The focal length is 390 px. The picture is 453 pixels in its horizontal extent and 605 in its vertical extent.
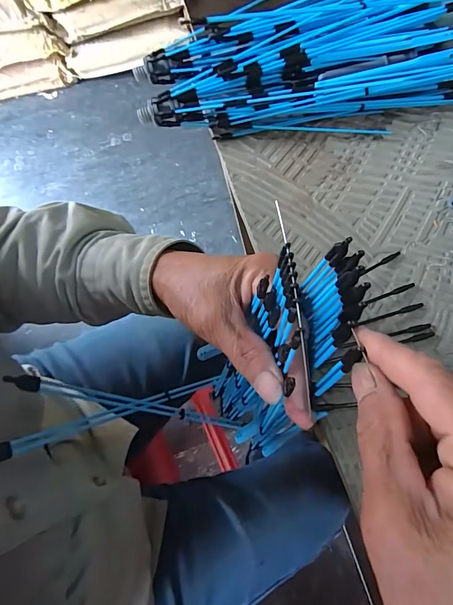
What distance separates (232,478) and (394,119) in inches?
17.60

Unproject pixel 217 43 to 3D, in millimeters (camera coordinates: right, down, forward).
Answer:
(-5, -241, 338)

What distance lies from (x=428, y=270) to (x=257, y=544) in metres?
0.337

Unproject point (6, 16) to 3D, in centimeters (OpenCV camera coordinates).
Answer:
(-58.4, -80.3, 112.2)

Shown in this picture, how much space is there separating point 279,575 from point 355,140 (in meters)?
0.457

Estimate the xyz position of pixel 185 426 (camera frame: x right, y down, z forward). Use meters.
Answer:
(-0.076, 0.286, 1.041)

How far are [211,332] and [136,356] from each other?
30.7 centimetres

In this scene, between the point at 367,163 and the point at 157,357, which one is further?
the point at 157,357

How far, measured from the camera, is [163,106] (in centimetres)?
34.2

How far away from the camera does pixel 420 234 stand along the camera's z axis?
1.020 feet

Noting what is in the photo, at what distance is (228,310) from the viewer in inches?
8.94

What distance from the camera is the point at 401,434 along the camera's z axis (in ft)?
0.458

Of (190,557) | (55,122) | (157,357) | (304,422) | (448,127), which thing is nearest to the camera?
(304,422)

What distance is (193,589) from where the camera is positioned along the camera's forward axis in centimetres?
43.7

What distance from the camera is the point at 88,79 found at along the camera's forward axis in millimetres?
1316

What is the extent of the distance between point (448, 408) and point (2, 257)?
0.293m

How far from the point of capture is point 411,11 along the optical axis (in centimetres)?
30.0

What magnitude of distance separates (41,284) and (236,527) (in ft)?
1.077

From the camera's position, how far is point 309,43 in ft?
1.062

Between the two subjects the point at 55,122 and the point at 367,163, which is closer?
the point at 367,163

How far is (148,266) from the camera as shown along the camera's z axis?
26.4 centimetres

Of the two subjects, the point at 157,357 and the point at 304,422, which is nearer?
the point at 304,422

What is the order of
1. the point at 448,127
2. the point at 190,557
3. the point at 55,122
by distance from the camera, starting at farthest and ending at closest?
1. the point at 55,122
2. the point at 190,557
3. the point at 448,127
